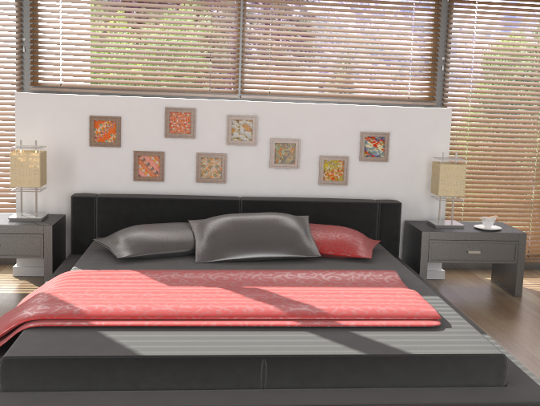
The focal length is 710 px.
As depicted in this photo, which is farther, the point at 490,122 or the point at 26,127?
the point at 490,122

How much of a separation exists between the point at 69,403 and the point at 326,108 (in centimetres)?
288

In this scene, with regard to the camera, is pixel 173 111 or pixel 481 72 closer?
pixel 173 111

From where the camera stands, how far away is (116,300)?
9.96 feet

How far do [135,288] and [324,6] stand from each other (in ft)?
8.83

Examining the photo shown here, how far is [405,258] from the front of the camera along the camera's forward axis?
4854mm

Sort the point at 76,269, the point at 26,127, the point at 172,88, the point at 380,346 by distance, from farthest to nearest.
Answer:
the point at 172,88
the point at 26,127
the point at 76,269
the point at 380,346

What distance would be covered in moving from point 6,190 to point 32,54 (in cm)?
94

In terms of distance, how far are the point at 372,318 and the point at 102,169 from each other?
242cm

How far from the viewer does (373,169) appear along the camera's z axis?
4861 mm

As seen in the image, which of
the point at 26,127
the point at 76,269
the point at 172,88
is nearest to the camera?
the point at 76,269

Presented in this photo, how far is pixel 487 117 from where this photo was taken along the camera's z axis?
5145mm

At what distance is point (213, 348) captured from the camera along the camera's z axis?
8.68 feet

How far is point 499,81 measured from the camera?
514 cm

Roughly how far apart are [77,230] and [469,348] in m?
2.74

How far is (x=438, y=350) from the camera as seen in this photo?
8.84 ft

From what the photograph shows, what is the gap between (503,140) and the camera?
5.19 meters

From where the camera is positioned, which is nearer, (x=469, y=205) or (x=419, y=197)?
(x=419, y=197)

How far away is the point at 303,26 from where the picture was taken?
5.01 metres

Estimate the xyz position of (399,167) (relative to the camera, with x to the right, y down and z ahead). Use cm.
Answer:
(89, -25, 487)

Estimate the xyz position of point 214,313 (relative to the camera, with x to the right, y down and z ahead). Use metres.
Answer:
(-0.23, 0.45, 2.93)

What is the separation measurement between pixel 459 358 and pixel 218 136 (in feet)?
8.36

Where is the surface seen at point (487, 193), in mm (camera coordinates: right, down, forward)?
(1641, -70, 5311)
